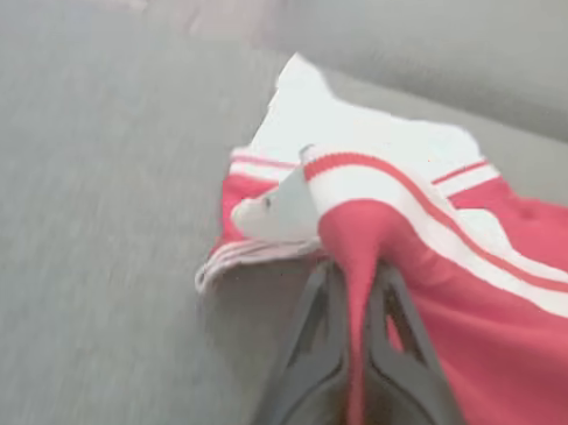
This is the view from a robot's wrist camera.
Between point <563, 8> and point <19, 337>, the lens is nearest to point <19, 337>.
The nearer to the camera, of point <193, 291> and point <420, 49>, is point <193, 291>.
The camera is separated from point <491, 20> by 65.4 cm.
Relative to the camera, point <526, 207> sits at a depth of 33.2 cm.
Measured point to point, point <420, 49> and point <563, 8> are 33.2 cm apart.
